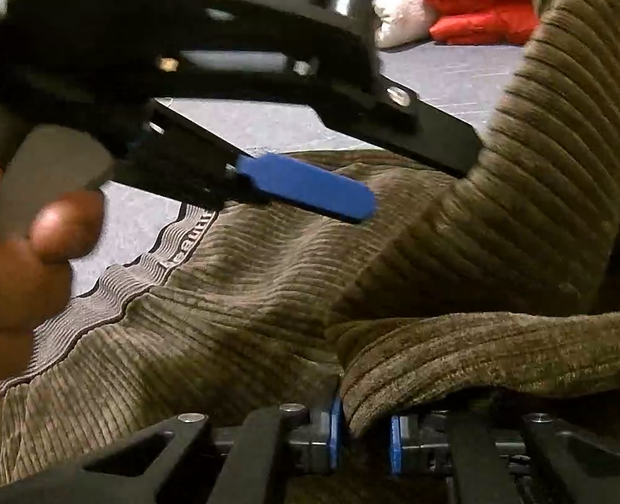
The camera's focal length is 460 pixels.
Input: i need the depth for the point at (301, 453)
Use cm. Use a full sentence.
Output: Looking through the camera, the point at (301, 453) is about 8.6 cm away.
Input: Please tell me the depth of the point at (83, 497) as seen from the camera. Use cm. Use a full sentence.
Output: From the look of it, the point at (83, 497) is 6.0 cm from the camera.
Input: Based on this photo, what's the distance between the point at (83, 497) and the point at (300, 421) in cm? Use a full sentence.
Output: The Euclidean distance from the point at (83, 497) to the point at (300, 421) measures 4.8 cm.
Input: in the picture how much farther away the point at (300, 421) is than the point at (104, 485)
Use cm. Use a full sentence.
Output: The depth gap between the point at (104, 485) and the farther point at (300, 421) is 2.9 cm.
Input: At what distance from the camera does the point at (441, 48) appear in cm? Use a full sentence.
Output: Along the camera's viewing axis, the point at (441, 48) is 67.7 cm out.
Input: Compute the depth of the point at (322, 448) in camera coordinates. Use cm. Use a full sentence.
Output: The point at (322, 448) appears at a camera distance of 8.7 cm.
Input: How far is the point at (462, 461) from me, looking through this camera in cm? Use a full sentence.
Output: The point at (462, 461) sits 6.9 cm from the camera.
